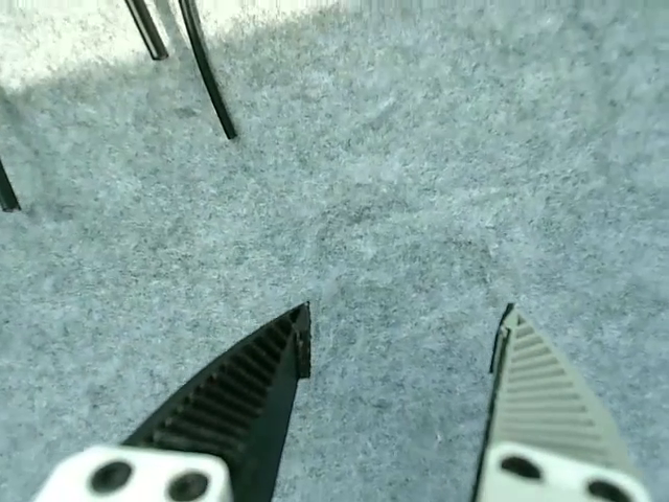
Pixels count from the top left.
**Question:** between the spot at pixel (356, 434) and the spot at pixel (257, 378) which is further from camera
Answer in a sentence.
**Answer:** Out of the spot at pixel (356, 434) and the spot at pixel (257, 378), the one further from the camera is the spot at pixel (356, 434).

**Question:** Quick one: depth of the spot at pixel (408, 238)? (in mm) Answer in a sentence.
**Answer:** From the lens, the spot at pixel (408, 238) is about 176 mm away.

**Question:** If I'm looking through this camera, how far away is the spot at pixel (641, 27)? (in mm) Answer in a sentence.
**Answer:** The distance between the lens and the spot at pixel (641, 27) is 156 mm.

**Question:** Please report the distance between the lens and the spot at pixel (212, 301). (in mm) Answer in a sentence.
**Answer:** The z-distance from the camera to the spot at pixel (212, 301) is 182 mm.

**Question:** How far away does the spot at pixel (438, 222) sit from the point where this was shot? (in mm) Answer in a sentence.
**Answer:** In camera coordinates, the spot at pixel (438, 222) has a depth of 174 mm.

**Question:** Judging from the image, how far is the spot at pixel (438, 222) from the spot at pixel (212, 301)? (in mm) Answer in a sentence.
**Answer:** The spot at pixel (212, 301) lies at a distance from the spot at pixel (438, 222) of about 91 mm.

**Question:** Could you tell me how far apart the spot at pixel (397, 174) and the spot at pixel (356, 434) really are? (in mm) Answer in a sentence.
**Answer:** The estimated distance from the spot at pixel (356, 434) to the spot at pixel (397, 174) is 110 mm.

